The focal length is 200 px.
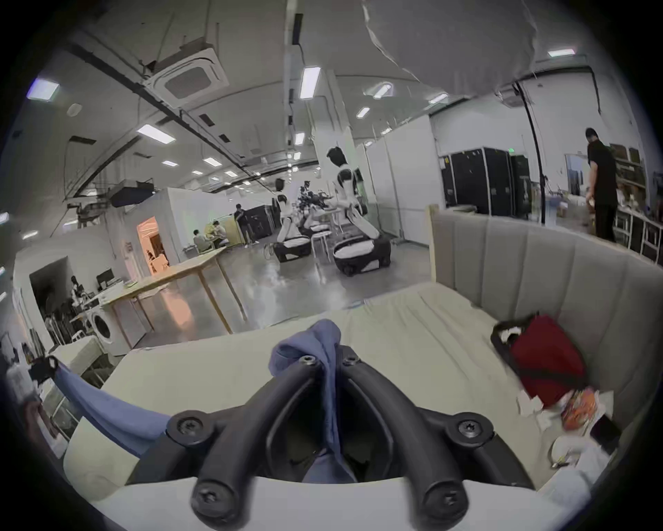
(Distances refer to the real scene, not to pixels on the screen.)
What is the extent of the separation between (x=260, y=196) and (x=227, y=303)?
18.848 ft

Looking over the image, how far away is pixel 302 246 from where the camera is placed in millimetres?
3566

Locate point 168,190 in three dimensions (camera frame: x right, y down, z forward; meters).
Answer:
(-5.565, -2.568, 4.826)

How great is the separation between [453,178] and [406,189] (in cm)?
172.5

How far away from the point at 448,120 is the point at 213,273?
9.225m

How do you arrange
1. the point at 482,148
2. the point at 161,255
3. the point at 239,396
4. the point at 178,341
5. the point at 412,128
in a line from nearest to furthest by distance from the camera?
the point at 239,396
the point at 178,341
the point at 412,128
the point at 482,148
the point at 161,255

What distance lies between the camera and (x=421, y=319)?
669 millimetres

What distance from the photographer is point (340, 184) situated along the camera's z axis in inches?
83.02

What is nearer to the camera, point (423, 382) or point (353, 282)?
point (423, 382)

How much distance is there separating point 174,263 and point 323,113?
273.69 inches

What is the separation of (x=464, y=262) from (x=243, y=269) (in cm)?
424.7

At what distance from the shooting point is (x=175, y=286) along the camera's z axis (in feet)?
14.393

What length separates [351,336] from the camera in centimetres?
69.6

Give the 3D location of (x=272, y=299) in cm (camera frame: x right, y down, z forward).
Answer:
(-72.1, 41.2, 232.0)

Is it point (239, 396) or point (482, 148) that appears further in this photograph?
point (482, 148)

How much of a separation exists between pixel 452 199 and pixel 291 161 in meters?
6.200

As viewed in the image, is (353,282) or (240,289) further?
(240,289)

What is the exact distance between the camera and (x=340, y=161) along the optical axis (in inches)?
83.17

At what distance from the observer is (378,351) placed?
585mm

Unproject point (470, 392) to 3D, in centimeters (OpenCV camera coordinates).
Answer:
(34.4, 31.2, 33.6)

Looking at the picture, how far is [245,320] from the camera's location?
195.1 centimetres

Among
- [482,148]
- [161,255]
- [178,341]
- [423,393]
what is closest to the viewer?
[423,393]

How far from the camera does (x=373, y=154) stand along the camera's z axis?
314.4 cm
